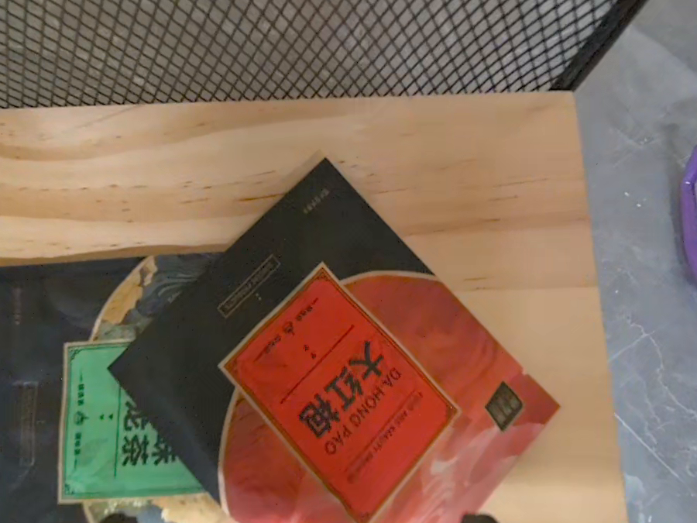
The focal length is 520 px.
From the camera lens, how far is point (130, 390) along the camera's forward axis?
12.7 centimetres

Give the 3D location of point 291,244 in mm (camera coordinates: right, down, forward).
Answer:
(-16, -5, 142)

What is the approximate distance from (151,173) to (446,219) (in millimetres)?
87

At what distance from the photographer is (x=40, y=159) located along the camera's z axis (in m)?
0.146

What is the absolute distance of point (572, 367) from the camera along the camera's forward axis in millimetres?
151

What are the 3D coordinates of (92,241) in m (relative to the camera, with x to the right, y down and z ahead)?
(-0.074, -0.006, 0.143)

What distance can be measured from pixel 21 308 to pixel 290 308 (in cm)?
7.5

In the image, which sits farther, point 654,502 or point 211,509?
point 654,502

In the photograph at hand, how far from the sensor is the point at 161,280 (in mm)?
139

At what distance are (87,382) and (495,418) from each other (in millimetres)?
107

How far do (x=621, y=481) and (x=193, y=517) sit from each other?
0.363ft

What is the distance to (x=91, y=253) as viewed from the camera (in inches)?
5.60

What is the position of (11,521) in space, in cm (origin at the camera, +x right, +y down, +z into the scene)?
(-8.6, 6.2, 12.6)

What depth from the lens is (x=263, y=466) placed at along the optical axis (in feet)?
0.415

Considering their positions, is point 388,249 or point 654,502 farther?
point 654,502

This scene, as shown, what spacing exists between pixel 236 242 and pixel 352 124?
0.049 metres

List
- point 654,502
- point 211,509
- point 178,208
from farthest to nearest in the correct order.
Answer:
point 654,502 → point 178,208 → point 211,509

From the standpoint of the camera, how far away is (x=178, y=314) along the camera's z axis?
0.132 meters

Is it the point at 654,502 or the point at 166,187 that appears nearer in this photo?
the point at 166,187

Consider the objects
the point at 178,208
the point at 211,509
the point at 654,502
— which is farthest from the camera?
the point at 654,502

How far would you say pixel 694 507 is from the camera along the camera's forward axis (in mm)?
319

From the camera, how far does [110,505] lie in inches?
4.99

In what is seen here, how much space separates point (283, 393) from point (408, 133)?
79 millimetres
